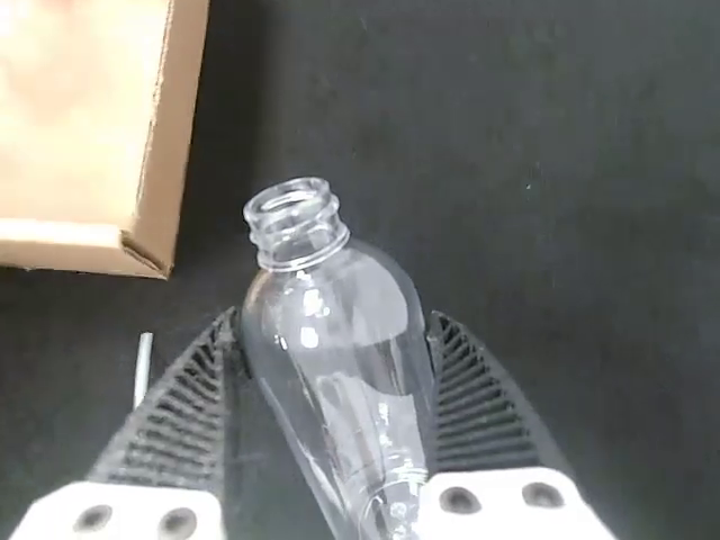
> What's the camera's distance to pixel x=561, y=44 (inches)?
Roughly 9.3 inches.
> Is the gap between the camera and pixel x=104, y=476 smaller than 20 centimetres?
yes
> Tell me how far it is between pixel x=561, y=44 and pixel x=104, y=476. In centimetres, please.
approx 24.4 centimetres
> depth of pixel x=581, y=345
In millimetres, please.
Approximately 202 millimetres.
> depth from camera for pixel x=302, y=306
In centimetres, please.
Approximately 11.6 centimetres.
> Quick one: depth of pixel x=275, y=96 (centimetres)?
22.6 centimetres or so.
